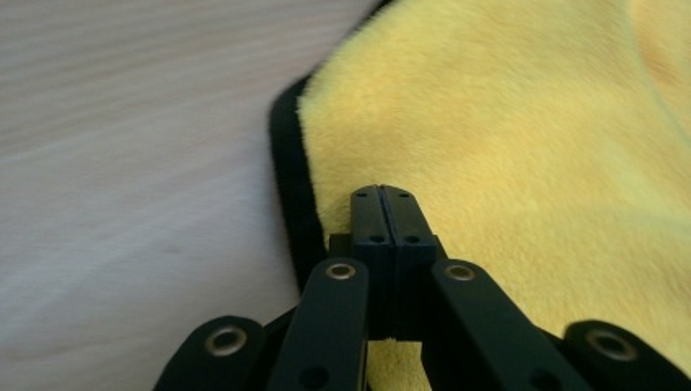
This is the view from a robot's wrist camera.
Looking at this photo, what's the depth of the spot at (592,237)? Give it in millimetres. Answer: approx. 149 mm
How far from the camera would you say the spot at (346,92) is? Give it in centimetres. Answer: approx. 13 cm
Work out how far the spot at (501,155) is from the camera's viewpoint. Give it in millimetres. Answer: approx. 155 mm
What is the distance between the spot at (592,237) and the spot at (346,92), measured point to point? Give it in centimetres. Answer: approx. 12 cm
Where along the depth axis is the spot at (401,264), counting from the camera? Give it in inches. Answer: approx. 3 in
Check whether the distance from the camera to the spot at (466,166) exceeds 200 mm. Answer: no
